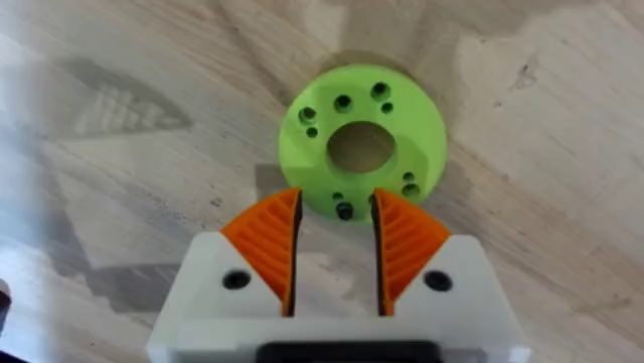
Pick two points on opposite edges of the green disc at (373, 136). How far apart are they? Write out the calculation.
True size ≈ 8.9 cm
Edges: (282, 170), (438, 113)
Apparent size = sqrt((438 - 282)^2 + (170 - 113)^2) = 166 px
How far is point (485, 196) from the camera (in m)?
0.212
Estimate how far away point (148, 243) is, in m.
0.244
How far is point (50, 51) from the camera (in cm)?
19.0
